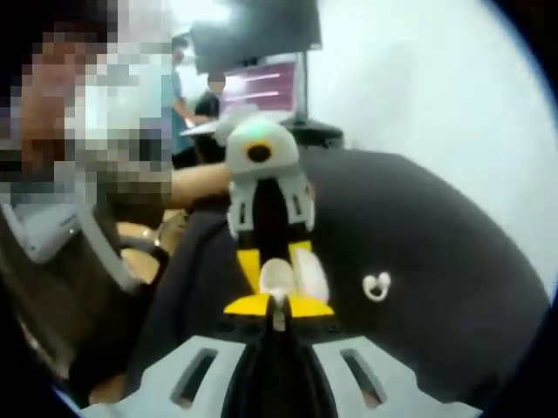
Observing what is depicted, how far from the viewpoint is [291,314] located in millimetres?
83

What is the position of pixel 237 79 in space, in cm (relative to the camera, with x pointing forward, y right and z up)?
(66.7, -19.1, 59.1)

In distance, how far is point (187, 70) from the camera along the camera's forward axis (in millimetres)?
1780

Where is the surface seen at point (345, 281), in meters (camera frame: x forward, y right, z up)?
(0.171, 0.067, -0.074)

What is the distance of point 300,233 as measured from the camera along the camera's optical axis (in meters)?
0.18

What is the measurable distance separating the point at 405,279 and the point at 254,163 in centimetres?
21.1

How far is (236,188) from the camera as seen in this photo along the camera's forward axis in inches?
8.39

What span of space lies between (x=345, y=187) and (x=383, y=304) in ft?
0.86

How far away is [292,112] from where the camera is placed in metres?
0.62

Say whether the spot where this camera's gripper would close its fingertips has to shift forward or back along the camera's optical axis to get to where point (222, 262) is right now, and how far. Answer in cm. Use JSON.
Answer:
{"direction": "forward", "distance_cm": 7.2}

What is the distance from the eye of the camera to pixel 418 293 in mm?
141

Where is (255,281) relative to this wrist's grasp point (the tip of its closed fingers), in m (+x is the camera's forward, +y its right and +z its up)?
(0.030, -0.034, -0.010)

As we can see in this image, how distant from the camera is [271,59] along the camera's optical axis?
57.2cm

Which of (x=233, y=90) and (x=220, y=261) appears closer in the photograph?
(x=220, y=261)

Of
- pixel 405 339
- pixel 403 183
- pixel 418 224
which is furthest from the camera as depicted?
pixel 403 183

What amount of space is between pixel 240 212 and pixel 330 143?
4.257 feet

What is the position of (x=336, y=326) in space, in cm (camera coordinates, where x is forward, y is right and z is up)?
(6.8, 2.6, -5.2)

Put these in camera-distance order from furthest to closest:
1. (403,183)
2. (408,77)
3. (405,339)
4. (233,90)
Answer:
(233,90), (408,77), (403,183), (405,339)

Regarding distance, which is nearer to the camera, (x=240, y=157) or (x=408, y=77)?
(x=240, y=157)

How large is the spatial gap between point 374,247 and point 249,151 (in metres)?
0.19

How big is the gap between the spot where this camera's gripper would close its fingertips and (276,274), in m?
0.02

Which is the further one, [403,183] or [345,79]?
[345,79]

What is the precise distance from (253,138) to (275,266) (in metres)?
0.12

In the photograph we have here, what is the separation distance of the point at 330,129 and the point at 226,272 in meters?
1.35

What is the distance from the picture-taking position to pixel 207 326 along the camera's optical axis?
0.428 feet

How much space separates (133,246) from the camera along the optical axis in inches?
15.13

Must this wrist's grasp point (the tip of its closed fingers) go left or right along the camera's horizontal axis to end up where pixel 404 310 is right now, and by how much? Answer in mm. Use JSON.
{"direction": "right", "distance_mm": 110}
